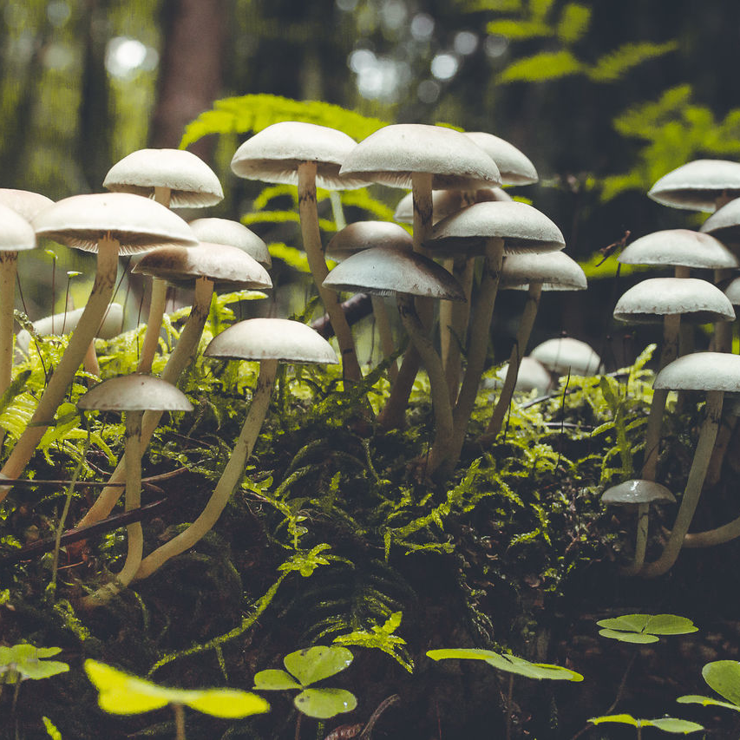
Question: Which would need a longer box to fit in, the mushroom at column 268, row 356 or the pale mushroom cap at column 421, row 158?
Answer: the mushroom

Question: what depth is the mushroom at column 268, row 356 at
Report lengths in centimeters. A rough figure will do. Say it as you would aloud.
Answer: fourteen centimetres

